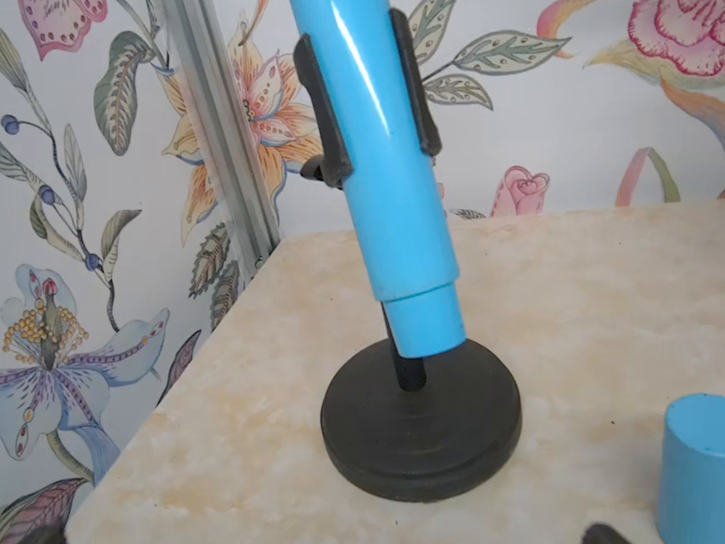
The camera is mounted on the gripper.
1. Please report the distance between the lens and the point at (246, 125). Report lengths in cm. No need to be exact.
Roughly 54 cm from the viewpoint.
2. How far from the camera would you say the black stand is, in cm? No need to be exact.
About 26 cm from the camera.
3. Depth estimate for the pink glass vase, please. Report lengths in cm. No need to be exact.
The camera can't see the pink glass vase from here.
